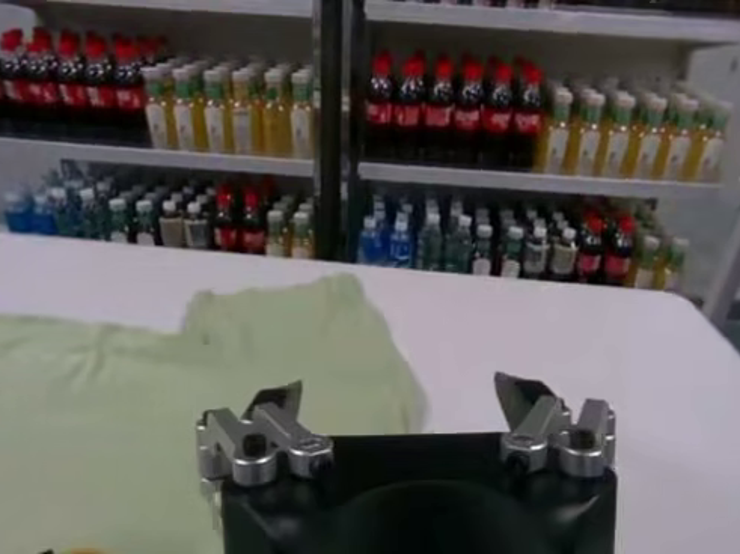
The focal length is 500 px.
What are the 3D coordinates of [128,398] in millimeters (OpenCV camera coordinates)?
(-176, 88, 369)

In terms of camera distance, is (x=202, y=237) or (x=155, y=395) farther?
(x=202, y=237)

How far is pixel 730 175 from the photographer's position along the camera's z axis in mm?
1149

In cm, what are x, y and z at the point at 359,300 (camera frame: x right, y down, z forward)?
(-1.0, 2.3, 50.2)

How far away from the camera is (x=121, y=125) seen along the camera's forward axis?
130.2 cm

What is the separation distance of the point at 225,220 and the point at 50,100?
50.9 cm

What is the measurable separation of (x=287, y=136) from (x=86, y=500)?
1.075 meters

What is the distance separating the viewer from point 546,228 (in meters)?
1.326

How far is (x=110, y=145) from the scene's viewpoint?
50.34 inches

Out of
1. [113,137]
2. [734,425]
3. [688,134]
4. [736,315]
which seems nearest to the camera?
[734,425]

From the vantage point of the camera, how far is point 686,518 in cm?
29.0

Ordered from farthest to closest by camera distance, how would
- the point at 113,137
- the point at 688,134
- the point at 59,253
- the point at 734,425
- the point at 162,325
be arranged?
the point at 113,137
the point at 688,134
the point at 59,253
the point at 162,325
the point at 734,425

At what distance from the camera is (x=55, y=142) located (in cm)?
128.8

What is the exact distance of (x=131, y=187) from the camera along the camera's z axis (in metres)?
1.490

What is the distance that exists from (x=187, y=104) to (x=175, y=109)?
0.033m

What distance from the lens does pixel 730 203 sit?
1.167 m

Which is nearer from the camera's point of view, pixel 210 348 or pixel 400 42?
pixel 210 348

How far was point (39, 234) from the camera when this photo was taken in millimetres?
1399

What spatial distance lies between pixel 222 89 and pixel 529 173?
2.540 feet

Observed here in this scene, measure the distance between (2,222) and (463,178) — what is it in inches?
51.22

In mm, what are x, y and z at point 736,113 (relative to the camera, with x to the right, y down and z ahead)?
(868, -387, 1145)

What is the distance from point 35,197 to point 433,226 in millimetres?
1089

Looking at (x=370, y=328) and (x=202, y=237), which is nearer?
(x=370, y=328)
